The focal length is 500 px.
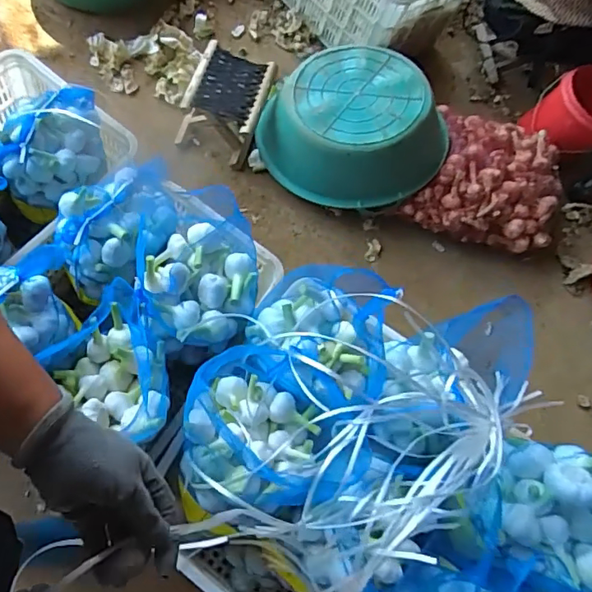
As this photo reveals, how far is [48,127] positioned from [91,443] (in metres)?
0.77

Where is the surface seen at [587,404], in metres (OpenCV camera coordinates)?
(0.720, 0.271, 1.489)

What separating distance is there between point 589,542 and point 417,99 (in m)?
1.00

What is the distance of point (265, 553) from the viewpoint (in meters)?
0.92

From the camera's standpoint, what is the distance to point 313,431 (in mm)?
853

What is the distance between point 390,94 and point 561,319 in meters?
0.80

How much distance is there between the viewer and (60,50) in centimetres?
141.4

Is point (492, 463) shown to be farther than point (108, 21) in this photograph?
No

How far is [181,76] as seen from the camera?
147.1cm

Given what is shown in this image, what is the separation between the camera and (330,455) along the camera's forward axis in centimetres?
69.5

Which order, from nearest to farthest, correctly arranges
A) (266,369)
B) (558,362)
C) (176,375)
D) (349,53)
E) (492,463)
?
(492,463) → (266,369) → (176,375) → (349,53) → (558,362)

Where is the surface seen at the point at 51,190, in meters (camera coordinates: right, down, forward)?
(-0.503, -0.217, 0.922)

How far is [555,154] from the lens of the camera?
1.56 meters

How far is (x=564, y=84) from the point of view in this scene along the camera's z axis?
1.61m

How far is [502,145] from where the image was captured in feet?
5.00

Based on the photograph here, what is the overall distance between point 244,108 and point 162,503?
3.854 feet

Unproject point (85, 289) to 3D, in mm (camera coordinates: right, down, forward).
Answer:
(-431, -15, 936)

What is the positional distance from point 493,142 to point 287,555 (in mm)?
1226

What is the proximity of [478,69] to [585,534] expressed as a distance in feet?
4.87

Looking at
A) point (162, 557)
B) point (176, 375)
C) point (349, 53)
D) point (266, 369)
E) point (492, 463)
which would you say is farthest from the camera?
point (349, 53)

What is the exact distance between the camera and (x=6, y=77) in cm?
102.2

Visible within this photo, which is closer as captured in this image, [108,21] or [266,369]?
[266,369]

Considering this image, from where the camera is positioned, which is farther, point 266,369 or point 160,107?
point 160,107
